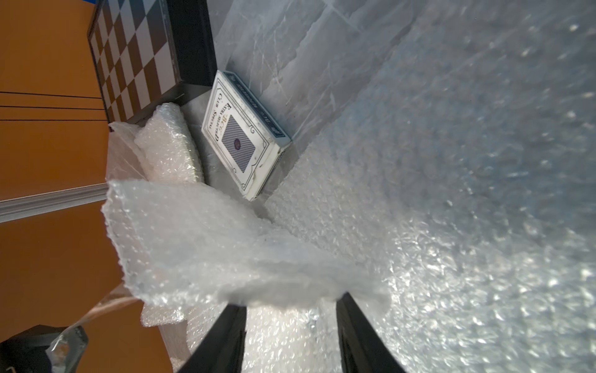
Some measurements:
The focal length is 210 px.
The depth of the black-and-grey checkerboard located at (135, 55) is 9.7 inches.
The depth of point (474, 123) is 3.8 inches.
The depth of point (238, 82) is 7.5 inches.
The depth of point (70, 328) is 7.2 inches.
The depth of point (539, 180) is 3.4 inches.
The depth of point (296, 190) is 6.9 inches.
